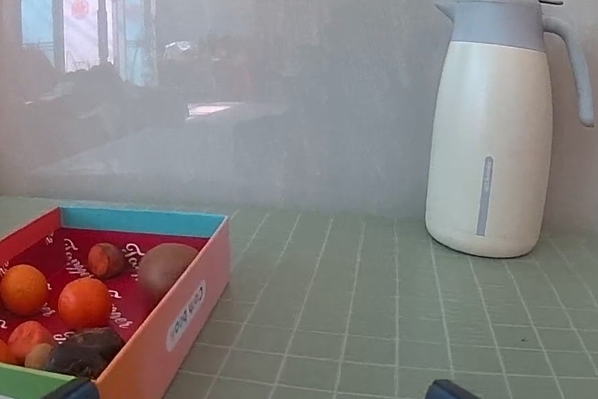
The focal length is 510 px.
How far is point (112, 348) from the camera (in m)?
0.288
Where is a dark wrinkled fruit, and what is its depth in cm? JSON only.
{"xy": [83, 353], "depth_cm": 26.6}
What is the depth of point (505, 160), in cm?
43.0
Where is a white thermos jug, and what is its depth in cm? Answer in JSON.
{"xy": [493, 113], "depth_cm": 42.3}
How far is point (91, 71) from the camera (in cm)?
63.7
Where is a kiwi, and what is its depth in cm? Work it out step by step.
Location: (163, 264)
Edges: (142, 290), (180, 243)
Size in the image = sqrt((180 - 142)^2 + (290 - 243)^2) = 60 px
Real size ≈ 4.5 cm
Depth = focal length * real size / size in the image = 510 * 4.5 / 60 = 38.2 cm
